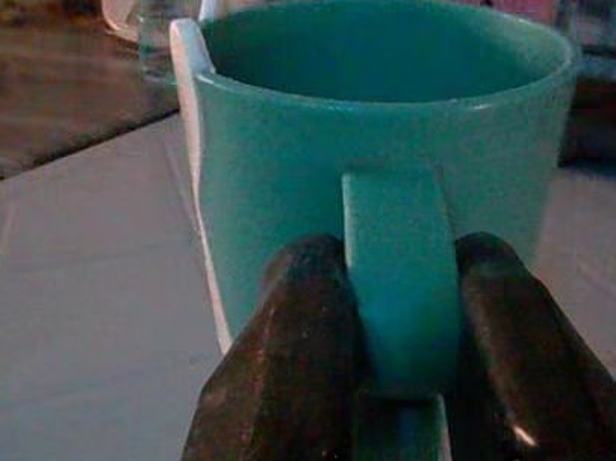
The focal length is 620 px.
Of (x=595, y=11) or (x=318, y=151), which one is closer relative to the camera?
(x=318, y=151)

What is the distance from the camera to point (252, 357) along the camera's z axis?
67mm

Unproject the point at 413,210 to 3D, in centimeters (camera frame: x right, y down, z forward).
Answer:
(1.5, -0.3, 8.5)

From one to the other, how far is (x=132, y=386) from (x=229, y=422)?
0.193 meters

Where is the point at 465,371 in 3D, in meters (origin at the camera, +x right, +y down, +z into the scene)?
(0.018, 0.016, 0.072)

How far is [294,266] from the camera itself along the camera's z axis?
80mm

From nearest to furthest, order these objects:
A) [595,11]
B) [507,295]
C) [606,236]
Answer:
[507,295] < [606,236] < [595,11]

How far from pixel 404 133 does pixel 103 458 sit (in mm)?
169

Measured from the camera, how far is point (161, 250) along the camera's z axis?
13.37 inches

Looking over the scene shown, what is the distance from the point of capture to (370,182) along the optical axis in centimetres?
9.1

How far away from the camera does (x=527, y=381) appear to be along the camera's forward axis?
0.062 metres

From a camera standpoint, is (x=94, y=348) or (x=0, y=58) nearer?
(x=94, y=348)

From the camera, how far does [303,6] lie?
0.165 metres

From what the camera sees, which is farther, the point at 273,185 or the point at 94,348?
the point at 94,348

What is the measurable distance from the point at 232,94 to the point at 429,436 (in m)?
0.059

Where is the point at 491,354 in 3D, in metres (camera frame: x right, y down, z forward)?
(0.020, 0.013, 0.066)

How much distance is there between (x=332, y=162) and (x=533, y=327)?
4.1 centimetres

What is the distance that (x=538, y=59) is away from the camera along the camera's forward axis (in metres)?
0.144

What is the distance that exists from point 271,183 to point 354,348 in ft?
0.119

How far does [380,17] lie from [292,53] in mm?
26

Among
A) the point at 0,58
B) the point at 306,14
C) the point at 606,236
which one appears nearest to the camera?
the point at 306,14

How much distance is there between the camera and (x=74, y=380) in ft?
0.793

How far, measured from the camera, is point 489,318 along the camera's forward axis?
0.069 metres
